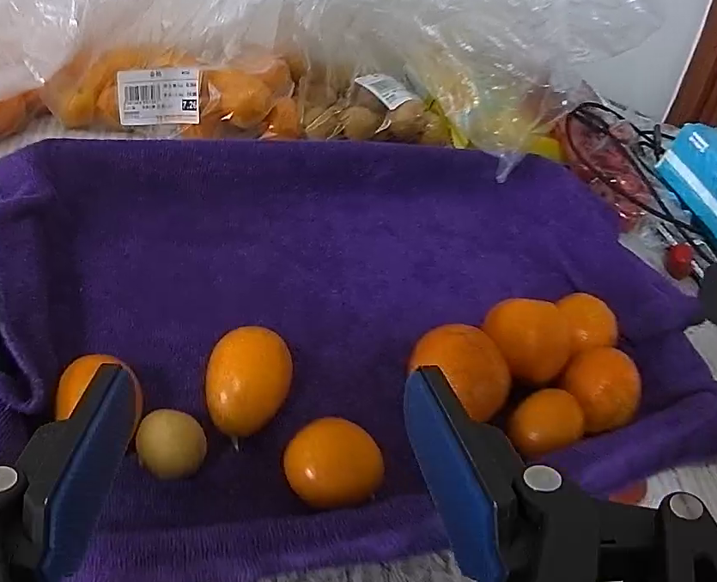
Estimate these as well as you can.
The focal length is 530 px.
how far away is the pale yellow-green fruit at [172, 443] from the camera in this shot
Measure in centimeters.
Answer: 16.3 centimeters
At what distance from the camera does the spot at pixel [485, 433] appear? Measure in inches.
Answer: 3.7 inches
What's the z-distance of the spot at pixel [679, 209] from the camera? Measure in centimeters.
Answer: 38.1 centimeters
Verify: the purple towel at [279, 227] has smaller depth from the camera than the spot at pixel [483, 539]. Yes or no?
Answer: no
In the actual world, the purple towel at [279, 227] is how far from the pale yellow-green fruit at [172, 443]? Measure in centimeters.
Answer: 14.7 centimeters
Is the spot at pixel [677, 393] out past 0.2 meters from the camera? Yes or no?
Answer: yes
